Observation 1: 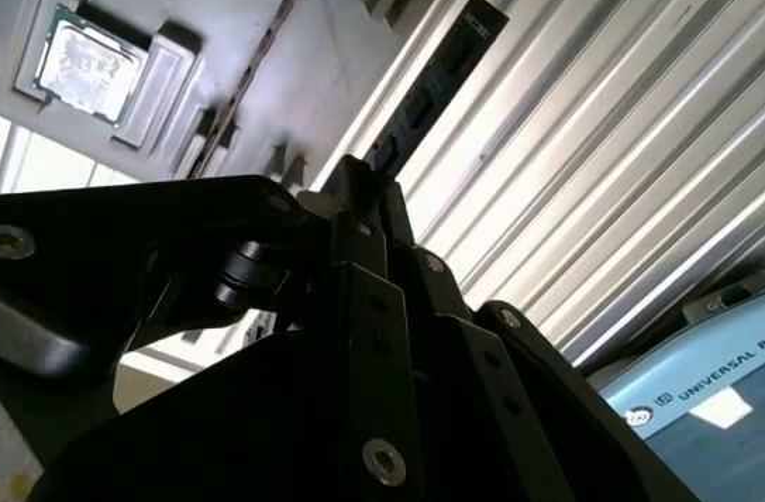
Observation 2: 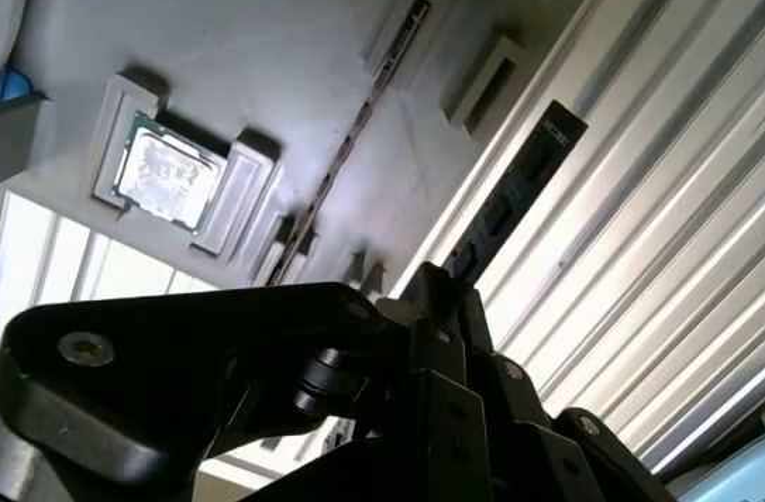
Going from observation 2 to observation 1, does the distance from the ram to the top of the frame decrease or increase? Decrease
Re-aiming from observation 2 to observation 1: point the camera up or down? Down
